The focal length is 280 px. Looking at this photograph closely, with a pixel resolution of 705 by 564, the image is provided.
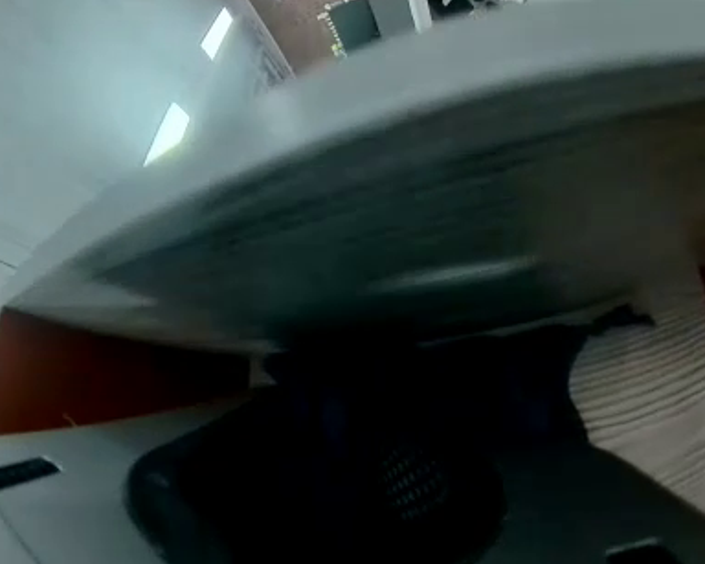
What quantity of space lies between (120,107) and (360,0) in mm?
1983

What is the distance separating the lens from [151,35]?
1.693 m

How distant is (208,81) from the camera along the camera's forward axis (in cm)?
248.5

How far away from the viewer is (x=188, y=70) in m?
2.231

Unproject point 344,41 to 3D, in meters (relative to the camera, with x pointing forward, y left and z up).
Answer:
(1.593, 0.028, 1.746)

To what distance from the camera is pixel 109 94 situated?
4.475ft

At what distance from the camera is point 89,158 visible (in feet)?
4.131

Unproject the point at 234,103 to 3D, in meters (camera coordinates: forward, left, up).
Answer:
(2.979, 1.529, 2.309)

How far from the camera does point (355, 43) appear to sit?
161.2cm

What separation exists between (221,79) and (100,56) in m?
1.756

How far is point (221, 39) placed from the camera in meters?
2.317

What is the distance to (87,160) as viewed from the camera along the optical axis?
1245 mm

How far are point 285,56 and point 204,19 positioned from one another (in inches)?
64.66

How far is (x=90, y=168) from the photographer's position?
1274mm

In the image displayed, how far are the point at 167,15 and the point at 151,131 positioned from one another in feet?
5.636

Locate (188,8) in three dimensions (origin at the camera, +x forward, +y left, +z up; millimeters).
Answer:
(2146, 2031, 3416)

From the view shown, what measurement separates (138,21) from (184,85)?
0.838 meters
